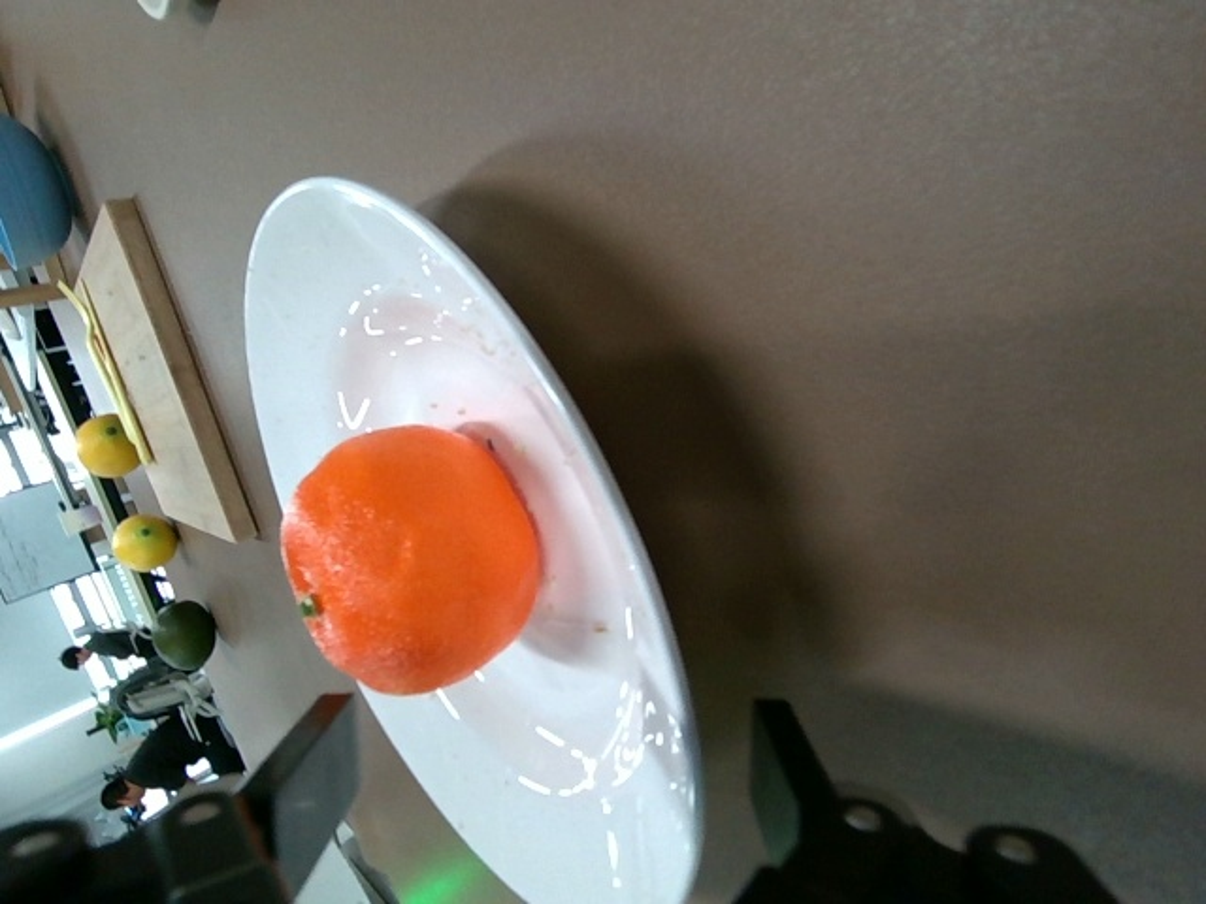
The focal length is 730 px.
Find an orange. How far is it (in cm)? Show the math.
Location: (406, 560)
Edges: (366, 434), (464, 678)
Apparent size = sqrt((464 - 366)^2 + (678 - 434)^2) = 263 px
Real size ≈ 6.8 cm
Distance from the camera = focal length * real size / apparent size = 730 * 6.8 / 263 = 18.9 cm
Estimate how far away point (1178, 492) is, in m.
0.091
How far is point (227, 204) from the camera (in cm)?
32.2
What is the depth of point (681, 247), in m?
0.138
